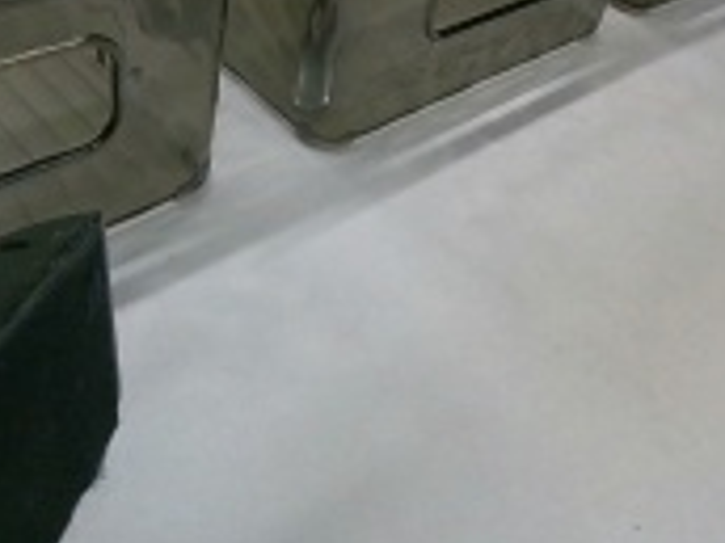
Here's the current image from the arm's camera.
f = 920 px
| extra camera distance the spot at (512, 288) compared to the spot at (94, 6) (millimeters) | 67 |
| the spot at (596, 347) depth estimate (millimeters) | 243 |
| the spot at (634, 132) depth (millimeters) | 315 |
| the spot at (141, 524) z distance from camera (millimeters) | 189 |
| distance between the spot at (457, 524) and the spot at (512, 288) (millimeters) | 75 |
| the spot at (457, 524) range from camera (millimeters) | 201 |
